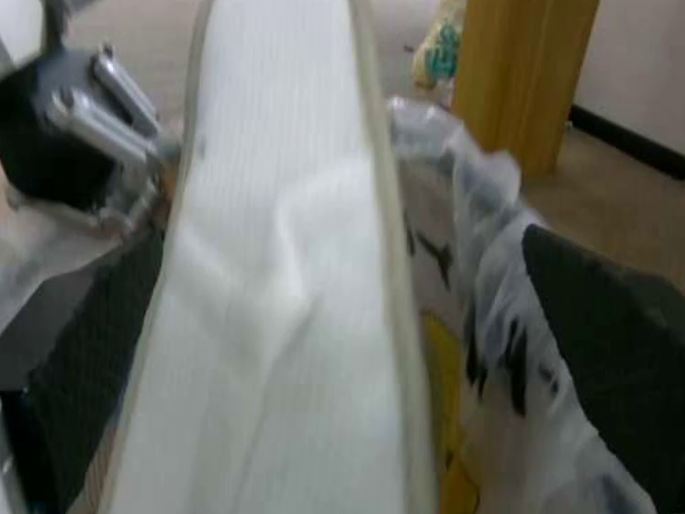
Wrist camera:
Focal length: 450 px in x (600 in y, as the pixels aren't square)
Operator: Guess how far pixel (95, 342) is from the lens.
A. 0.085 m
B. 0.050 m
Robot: A. 0.085 m
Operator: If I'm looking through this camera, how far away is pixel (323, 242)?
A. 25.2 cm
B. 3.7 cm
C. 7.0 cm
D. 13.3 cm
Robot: D. 13.3 cm
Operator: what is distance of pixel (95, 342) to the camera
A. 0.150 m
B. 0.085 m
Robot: B. 0.085 m
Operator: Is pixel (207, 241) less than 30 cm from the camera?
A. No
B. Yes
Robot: B. Yes
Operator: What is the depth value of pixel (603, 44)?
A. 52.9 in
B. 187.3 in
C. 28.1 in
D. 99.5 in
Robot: A. 52.9 in
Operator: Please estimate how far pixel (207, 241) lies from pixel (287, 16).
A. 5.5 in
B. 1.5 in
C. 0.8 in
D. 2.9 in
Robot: D. 2.9 in
